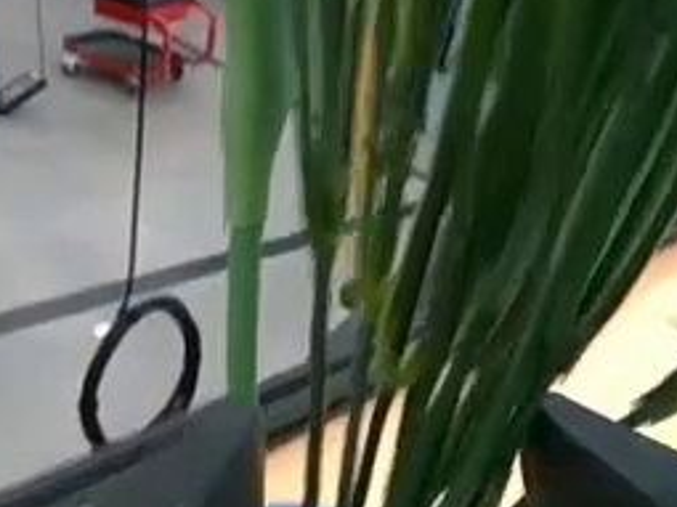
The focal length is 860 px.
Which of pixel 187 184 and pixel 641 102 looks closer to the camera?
pixel 641 102

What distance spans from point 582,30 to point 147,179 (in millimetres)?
2509

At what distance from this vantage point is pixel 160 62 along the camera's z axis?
3150 millimetres

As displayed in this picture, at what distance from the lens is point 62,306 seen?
1.89 meters

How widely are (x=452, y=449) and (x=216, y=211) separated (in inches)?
93.91

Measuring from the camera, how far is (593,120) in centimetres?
8.7

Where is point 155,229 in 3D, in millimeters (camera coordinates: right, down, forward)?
(-486, -61, 2274)

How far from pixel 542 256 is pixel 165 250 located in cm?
215.0

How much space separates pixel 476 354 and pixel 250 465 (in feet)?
0.09

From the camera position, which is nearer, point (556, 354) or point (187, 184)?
point (556, 354)

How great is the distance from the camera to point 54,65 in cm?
307.7

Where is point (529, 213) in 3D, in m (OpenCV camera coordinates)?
(0.020, -0.004, 0.091)

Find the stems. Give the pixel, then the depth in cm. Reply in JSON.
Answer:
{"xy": [471, 211], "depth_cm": 9.2}

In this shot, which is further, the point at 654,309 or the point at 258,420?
the point at 654,309

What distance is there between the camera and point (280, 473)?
12.77 inches

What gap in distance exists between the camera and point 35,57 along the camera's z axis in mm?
3060

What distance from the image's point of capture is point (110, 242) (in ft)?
7.12

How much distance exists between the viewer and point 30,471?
1.44m
